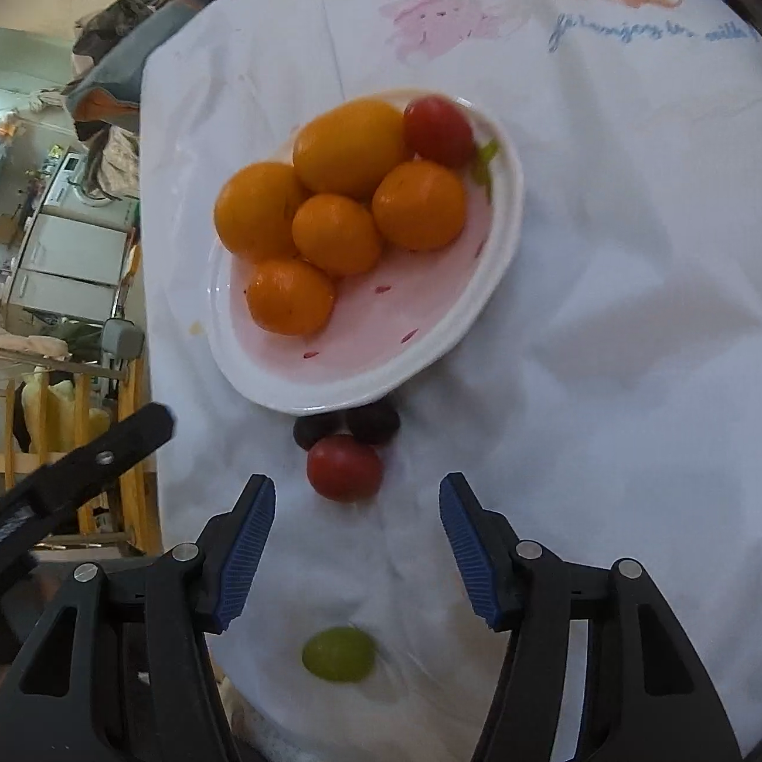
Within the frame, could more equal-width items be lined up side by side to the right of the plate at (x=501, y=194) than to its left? No
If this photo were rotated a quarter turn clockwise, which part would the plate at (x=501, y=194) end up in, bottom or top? Bottom
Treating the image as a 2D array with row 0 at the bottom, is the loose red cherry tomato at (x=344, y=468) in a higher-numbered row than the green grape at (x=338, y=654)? Yes
